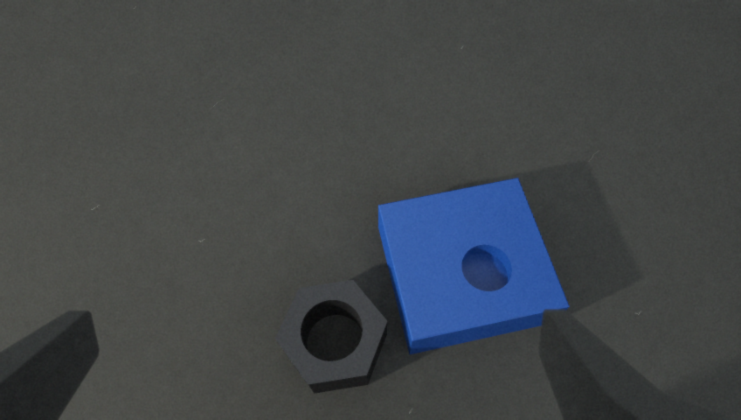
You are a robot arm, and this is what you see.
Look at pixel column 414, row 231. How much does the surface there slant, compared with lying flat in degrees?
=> 0
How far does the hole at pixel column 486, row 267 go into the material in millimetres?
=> 9
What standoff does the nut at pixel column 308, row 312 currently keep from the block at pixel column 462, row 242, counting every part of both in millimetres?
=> 7
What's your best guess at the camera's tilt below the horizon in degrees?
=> 62
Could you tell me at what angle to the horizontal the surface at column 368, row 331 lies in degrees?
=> 0
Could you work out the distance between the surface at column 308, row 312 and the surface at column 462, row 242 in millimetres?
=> 70
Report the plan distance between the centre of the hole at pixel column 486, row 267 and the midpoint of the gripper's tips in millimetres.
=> 79
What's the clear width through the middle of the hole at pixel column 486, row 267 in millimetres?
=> 20
